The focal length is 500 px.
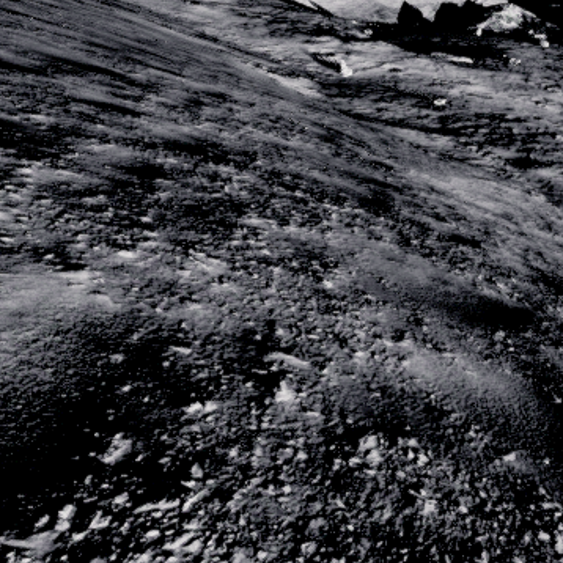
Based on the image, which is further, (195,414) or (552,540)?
(552,540)

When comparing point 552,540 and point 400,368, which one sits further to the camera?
point 400,368

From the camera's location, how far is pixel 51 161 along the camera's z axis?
10.2 ft

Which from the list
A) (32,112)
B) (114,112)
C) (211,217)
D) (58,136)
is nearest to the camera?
(211,217)

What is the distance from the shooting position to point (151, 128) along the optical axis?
5.11 m

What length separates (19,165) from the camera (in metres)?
2.84

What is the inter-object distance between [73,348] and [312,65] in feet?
85.7

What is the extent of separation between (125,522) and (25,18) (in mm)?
9714

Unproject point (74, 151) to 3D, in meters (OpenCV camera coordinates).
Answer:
(-1.42, -0.86, 3.47)

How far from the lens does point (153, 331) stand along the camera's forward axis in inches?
72.8

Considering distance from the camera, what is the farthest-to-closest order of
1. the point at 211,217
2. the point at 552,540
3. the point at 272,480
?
the point at 211,217 > the point at 552,540 > the point at 272,480

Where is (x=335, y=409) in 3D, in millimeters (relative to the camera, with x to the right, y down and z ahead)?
(199, 488, 1859)

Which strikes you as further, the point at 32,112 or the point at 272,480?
the point at 32,112

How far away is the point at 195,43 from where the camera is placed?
17.6 metres

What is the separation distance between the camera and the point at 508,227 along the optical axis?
9556 mm

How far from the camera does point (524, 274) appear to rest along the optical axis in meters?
5.70

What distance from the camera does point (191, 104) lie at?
7.19 metres

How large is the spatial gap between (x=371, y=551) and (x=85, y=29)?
11.3 metres

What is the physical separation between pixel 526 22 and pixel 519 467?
62352 mm

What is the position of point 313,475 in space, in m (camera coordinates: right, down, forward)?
(0.10, 0.60, 1.48)

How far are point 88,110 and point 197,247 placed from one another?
8.97 feet

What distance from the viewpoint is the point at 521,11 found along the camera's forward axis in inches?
2195

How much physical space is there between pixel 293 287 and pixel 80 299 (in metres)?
1.26
